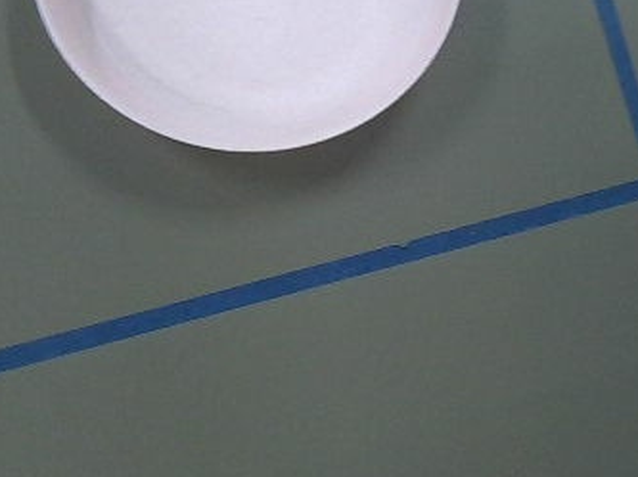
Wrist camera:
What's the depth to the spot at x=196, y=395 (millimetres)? The camera sees the spot at x=196, y=395 at a depth of 420 millimetres.
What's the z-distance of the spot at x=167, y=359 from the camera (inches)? The distance from the camera to the spot at x=167, y=359 is 17 inches.
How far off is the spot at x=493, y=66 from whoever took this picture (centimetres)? From the viewpoint of this photo, the spot at x=493, y=66 is 45 centimetres away.
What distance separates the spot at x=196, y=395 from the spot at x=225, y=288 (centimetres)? The distance of the spot at x=196, y=395 from the spot at x=225, y=288 is about 5 centimetres.
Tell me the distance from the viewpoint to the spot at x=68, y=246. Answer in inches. The distance from the camera to the spot at x=68, y=246 is 17 inches.
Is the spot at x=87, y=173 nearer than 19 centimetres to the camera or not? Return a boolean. false
